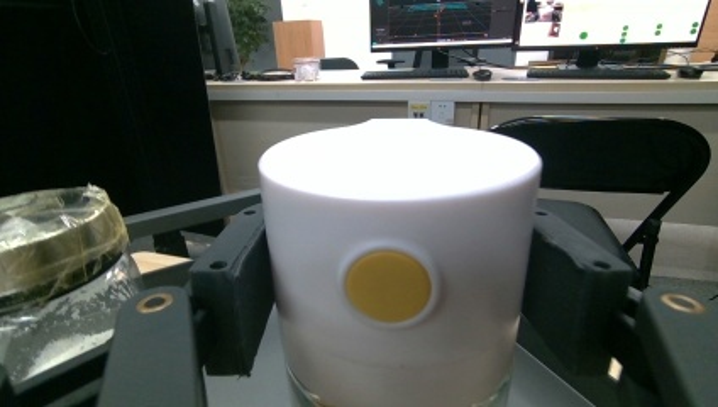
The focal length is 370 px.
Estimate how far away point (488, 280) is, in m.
0.068
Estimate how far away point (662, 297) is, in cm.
6.3
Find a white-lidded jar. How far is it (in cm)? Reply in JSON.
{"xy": [398, 255], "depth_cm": 6.2}
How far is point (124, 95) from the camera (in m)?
1.270
